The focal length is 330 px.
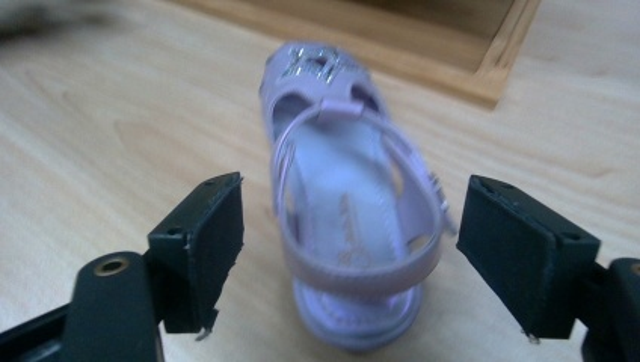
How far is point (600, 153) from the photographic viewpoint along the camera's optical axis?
0.633 feet

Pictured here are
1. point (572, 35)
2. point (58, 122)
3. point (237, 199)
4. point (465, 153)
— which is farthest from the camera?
point (572, 35)

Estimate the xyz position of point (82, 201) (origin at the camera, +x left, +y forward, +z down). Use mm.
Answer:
(131, 180, 11)

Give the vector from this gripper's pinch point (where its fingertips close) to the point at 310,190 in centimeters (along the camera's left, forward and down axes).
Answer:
(1.3, 2.5, -0.5)

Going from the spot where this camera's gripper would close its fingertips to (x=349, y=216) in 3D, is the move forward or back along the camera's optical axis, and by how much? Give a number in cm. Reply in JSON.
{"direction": "forward", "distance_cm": 2.0}

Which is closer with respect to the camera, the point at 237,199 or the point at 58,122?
the point at 237,199

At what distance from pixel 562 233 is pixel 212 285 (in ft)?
0.251

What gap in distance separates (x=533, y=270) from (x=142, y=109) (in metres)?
0.237

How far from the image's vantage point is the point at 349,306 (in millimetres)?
127

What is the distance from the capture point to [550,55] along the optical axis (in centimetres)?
24.9

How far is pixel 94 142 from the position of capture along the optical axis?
0.206 m

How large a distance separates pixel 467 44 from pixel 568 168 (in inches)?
4.76

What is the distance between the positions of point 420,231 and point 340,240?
0.032 m

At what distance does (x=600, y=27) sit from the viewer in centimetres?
26.8

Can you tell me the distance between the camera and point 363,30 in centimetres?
26.6

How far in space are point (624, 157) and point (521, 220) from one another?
0.179 metres

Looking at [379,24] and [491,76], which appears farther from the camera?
[379,24]

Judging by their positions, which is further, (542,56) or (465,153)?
(542,56)

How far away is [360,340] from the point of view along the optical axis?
126 millimetres

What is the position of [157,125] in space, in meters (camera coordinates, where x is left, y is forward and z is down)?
(0.105, 0.213, -0.037)

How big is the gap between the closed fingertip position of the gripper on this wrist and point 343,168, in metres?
0.032

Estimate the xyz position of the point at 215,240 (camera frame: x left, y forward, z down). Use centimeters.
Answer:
(2.5, 7.7, 1.4)

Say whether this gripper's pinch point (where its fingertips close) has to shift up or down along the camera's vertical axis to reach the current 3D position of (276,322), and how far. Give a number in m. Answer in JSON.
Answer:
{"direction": "down", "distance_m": 0.052}

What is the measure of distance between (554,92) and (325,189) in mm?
194

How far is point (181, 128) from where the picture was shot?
212mm

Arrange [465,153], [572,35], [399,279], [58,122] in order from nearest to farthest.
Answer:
[399,279] → [465,153] → [58,122] → [572,35]

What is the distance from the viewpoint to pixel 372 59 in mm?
235
